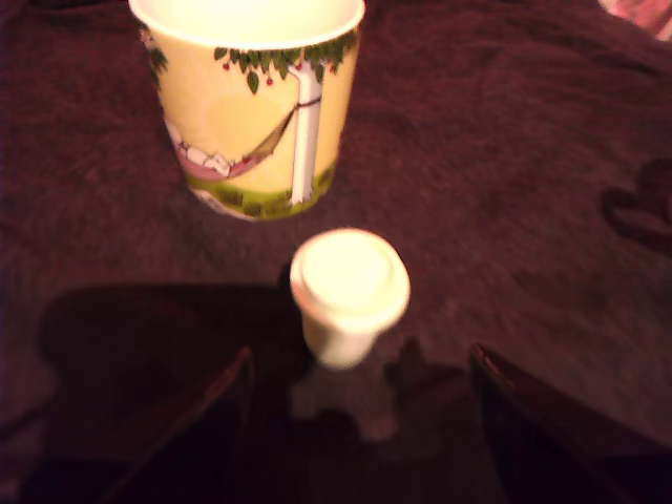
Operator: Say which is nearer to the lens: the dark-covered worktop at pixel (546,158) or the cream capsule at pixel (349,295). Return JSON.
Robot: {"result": "cream capsule"}
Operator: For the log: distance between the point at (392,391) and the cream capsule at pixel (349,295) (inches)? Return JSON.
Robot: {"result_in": 1.8}
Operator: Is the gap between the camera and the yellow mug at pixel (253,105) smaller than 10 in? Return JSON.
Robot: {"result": true}
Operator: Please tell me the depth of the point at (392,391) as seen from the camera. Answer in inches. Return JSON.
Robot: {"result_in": 6.4}
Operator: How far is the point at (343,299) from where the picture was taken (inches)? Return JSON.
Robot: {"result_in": 5.3}
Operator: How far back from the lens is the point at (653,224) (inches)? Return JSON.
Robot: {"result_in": 8.9}
